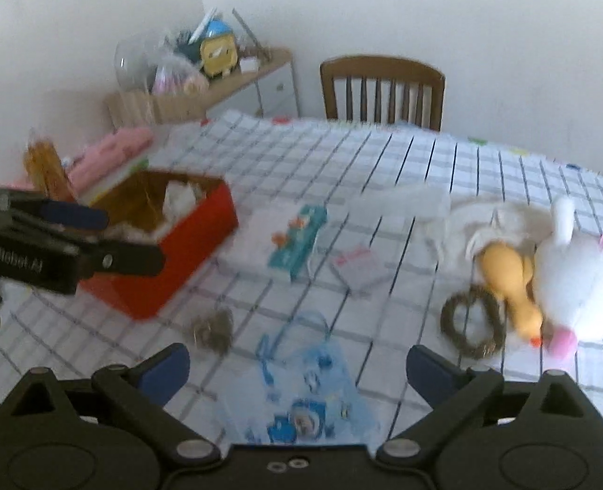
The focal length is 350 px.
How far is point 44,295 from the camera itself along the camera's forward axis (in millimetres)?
370

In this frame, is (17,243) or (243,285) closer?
(17,243)

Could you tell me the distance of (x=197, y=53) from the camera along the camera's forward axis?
943mm

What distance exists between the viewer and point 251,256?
1.131 ft

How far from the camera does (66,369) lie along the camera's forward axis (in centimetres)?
27.9

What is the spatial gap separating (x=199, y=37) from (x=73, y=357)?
1.120m

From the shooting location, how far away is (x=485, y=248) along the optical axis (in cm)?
31.0

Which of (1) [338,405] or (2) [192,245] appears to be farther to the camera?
(2) [192,245]

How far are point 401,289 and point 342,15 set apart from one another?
3.589ft

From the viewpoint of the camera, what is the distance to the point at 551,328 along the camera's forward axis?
0.236m

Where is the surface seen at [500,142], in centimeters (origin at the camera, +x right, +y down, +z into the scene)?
(72.8, -38.7, 110.0)

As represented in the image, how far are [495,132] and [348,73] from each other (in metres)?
0.570

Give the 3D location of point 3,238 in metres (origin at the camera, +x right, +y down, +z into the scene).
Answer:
(-0.124, -0.005, 0.107)

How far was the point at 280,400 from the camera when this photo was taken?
23.7 cm

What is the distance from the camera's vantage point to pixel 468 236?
1.043ft

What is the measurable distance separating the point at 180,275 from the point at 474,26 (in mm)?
1148

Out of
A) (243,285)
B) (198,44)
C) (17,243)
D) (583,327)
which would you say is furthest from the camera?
(198,44)

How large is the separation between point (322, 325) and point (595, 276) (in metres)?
0.237

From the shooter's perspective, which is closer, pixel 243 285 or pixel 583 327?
pixel 583 327

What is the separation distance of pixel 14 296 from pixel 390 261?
508 millimetres

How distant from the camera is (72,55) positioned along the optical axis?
27.24 inches

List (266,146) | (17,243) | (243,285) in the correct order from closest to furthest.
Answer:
(17,243), (243,285), (266,146)

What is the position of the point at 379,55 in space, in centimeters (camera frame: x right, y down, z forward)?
(26.9, -66.5, 107.6)
